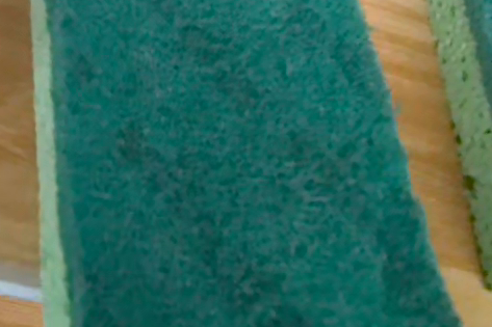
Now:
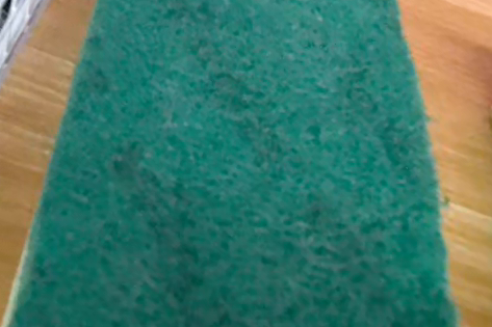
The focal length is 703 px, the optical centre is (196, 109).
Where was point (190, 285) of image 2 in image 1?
[195, 36]
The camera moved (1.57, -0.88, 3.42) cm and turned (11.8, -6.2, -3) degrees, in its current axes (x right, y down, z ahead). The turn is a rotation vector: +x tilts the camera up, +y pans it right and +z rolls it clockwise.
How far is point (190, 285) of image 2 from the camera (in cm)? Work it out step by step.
In image 1: (195, 36)
Lens distortion: small, but non-square pixels can throw off triangulation
Estimated depth: about 10.3 cm
